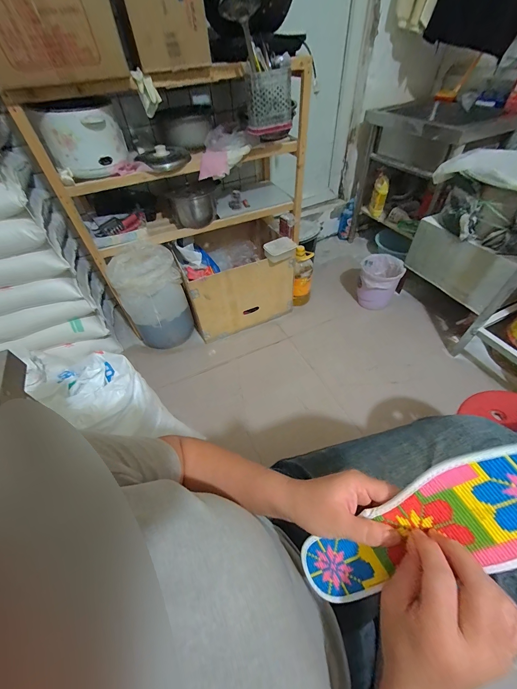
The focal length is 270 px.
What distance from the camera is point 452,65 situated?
1.441 meters

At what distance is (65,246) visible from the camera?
4.068 feet

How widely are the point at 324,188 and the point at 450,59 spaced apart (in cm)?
81.5

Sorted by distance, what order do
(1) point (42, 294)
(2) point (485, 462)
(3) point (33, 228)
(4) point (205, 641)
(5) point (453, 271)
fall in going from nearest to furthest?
(4) point (205, 641) < (2) point (485, 462) < (3) point (33, 228) < (1) point (42, 294) < (5) point (453, 271)

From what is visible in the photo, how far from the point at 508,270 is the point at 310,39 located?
1.470 metres

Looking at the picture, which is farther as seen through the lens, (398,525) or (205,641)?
(398,525)

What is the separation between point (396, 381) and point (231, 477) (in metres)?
1.089

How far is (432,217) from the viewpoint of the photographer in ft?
4.254

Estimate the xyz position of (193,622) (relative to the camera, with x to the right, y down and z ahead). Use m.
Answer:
(-0.045, 0.192, 0.182)

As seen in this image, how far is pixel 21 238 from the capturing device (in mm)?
954

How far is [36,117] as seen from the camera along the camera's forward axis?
804 millimetres

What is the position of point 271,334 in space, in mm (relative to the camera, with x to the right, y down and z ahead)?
(72, -49, 1442)

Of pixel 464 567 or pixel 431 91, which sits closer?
pixel 464 567

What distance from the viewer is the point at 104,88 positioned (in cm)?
76.6

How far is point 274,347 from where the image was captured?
54.77 inches

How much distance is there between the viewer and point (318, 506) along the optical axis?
0.843 ft

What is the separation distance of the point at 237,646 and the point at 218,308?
1207 mm

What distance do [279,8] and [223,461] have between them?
1.301 m

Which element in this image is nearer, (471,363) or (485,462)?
(485,462)

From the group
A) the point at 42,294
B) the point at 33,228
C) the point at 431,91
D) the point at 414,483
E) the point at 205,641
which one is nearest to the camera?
the point at 205,641

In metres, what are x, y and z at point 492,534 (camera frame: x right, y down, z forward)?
(0.179, 0.146, 0.203)

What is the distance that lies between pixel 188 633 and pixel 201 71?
127.7 cm

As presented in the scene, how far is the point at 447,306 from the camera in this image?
1454mm
